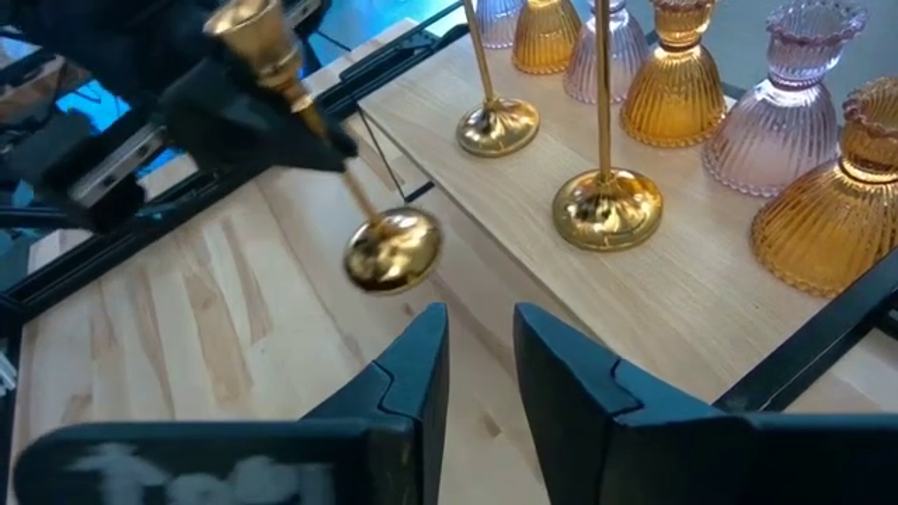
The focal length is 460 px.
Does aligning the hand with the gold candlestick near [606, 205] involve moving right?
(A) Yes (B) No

A

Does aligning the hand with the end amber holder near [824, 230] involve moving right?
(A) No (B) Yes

B

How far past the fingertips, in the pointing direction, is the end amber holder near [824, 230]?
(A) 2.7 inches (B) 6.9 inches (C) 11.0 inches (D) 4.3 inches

D

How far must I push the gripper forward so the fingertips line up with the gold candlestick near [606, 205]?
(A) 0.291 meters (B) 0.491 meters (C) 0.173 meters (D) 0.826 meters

C

